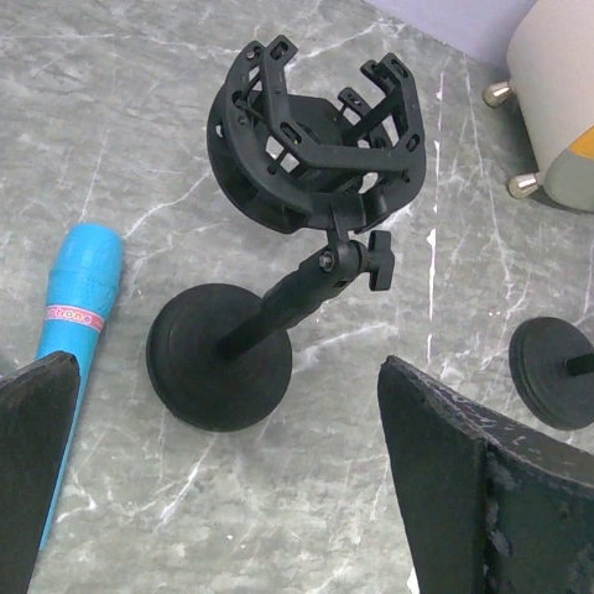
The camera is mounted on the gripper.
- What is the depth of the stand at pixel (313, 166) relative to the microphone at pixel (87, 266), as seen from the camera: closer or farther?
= closer
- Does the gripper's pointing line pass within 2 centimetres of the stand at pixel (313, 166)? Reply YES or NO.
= NO.
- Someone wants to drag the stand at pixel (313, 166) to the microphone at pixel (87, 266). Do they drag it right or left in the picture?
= left
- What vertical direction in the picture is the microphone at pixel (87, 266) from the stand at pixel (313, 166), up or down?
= down
